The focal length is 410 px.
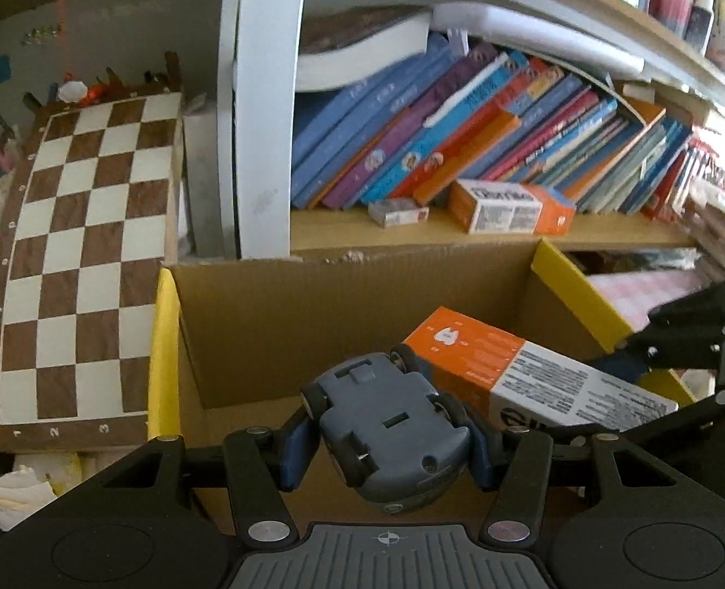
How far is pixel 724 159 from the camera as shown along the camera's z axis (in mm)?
556

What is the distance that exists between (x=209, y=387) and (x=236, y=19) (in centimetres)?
23.7

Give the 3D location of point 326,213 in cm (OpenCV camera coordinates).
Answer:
(-3.6, -8.1, 40.1)

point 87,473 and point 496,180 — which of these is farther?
point 496,180

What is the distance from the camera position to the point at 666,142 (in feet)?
1.589

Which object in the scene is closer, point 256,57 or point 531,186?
point 256,57

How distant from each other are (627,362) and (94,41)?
0.637 m

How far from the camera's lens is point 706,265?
527 millimetres

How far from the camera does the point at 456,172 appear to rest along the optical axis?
0.406 metres

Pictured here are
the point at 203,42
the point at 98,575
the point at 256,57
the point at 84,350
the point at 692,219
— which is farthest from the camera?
the point at 692,219

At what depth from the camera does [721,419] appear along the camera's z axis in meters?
0.090

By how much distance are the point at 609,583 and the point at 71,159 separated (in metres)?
0.359

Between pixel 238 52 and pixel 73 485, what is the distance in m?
0.283

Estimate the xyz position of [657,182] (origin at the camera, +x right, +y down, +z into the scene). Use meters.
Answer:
(0.481, -0.194, 0.527)

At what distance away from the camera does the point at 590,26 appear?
37.5 centimetres

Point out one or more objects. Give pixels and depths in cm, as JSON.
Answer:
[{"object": "chessboard", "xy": [83, 263], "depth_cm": 21.8}, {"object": "cardboard box", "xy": [334, 312], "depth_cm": 23.7}, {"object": "grey toy car", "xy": [392, 422], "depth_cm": 11.6}]

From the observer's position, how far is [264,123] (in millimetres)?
253

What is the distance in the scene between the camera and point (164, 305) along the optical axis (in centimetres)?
17.0
